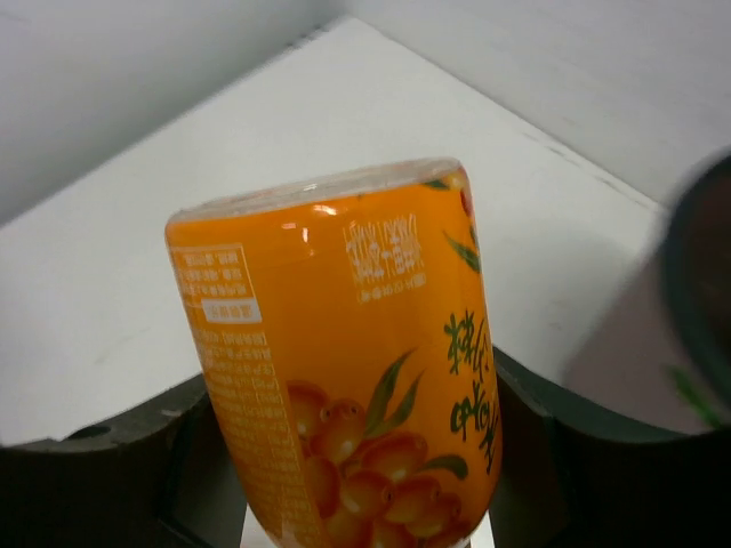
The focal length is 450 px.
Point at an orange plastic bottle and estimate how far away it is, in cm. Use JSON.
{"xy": [343, 343], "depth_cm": 7.3}
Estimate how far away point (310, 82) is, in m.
0.659
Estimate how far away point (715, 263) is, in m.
0.223
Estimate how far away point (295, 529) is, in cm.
8.0
